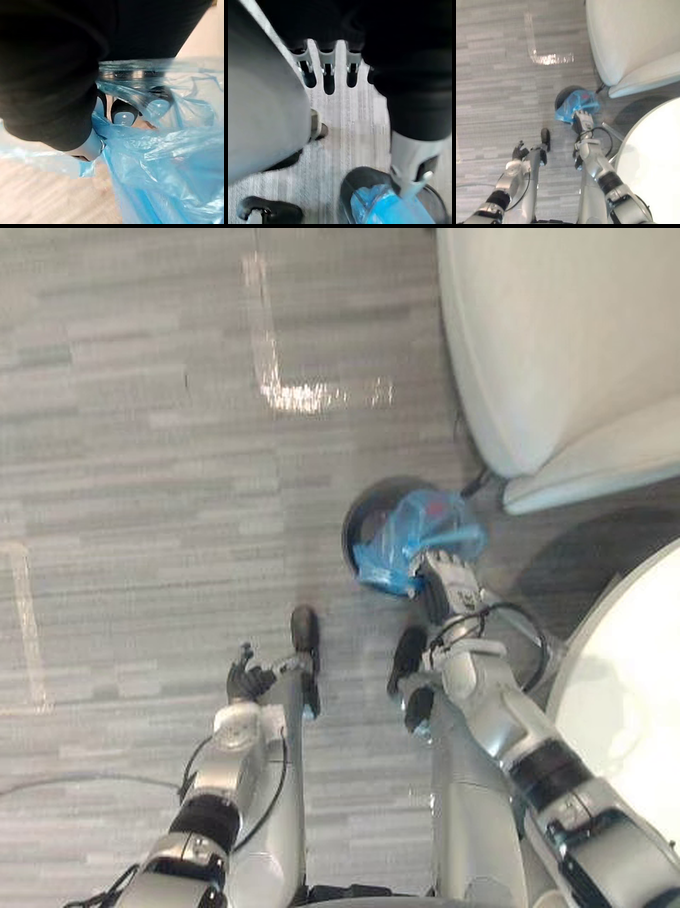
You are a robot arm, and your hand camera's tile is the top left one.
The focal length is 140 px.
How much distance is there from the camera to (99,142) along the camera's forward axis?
10.6 cm

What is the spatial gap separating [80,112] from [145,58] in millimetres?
39

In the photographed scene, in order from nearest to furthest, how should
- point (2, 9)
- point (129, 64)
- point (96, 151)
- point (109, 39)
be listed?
point (2, 9), point (109, 39), point (129, 64), point (96, 151)

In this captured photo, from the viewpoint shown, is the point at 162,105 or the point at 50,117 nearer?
the point at 50,117

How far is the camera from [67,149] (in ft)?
0.278

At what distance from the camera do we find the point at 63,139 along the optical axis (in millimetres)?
74

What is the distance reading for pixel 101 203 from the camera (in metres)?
0.559

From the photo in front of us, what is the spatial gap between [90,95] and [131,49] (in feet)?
0.090

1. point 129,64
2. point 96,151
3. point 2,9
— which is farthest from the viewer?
point 96,151

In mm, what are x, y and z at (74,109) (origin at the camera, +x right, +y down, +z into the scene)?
(-16, -1, 62)

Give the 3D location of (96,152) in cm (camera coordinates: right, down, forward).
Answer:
(-1.2, 3.1, 10.6)

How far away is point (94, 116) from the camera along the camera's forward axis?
103mm

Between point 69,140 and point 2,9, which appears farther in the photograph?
point 69,140

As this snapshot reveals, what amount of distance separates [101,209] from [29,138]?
23.77 inches

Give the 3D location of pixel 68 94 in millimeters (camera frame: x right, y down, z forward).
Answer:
(-17, -7, 54)

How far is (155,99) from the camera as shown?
0.108m

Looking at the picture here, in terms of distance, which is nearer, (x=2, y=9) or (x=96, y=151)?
(x=2, y=9)

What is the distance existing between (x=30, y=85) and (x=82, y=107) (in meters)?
0.024

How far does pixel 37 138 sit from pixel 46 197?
0.855 m

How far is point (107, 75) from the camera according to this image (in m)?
0.090

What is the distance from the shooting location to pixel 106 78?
0.298 feet

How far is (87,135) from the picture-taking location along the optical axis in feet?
0.298
